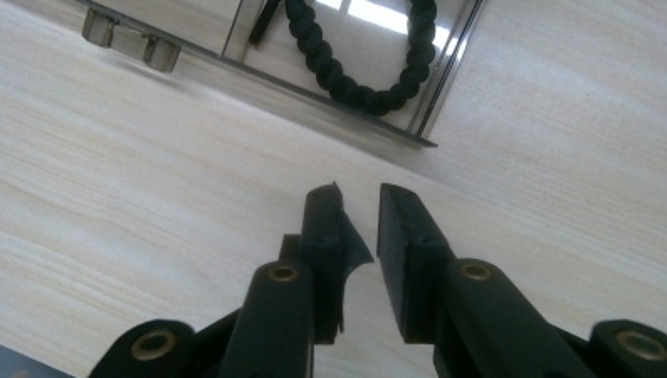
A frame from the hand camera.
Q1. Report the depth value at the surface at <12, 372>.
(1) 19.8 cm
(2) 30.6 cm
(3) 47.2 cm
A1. 1

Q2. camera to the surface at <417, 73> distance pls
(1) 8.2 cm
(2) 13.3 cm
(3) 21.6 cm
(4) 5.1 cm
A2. 2

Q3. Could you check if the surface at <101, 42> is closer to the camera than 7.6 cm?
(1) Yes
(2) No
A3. 2

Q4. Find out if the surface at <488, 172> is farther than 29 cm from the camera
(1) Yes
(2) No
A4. 2

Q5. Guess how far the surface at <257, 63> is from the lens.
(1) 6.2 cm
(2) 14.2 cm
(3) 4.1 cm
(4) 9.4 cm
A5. 2

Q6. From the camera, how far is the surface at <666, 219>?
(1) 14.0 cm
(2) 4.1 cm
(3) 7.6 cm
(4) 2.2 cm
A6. 1

